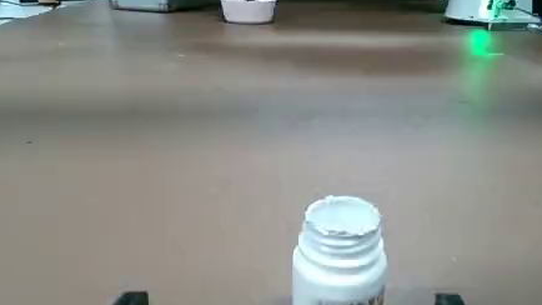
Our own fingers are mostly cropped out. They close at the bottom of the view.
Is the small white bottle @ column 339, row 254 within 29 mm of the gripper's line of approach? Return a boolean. true
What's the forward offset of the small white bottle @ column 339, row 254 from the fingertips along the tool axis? 7 mm
